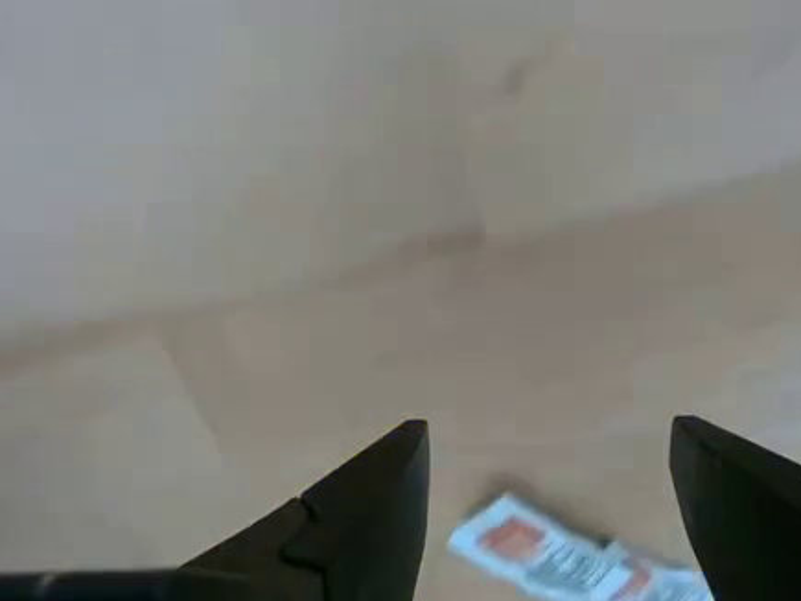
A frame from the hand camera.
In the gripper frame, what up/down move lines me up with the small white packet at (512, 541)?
3 inches down
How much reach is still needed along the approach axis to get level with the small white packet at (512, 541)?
3 inches
